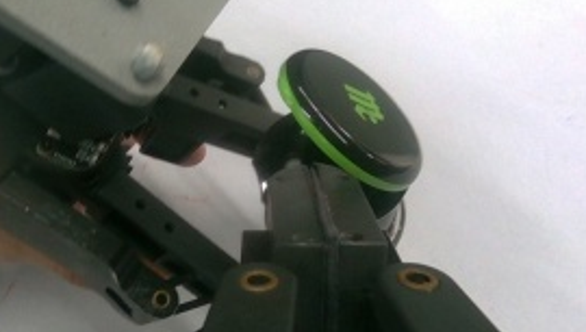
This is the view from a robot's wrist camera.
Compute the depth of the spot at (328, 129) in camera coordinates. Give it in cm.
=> 10.6 cm
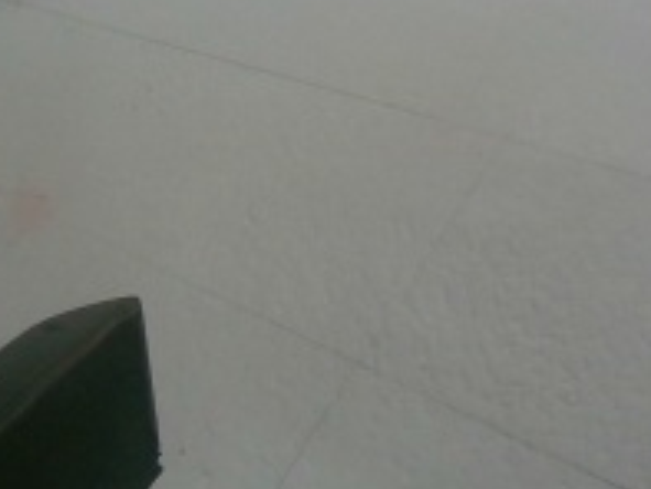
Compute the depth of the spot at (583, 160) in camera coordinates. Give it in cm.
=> 22.4 cm
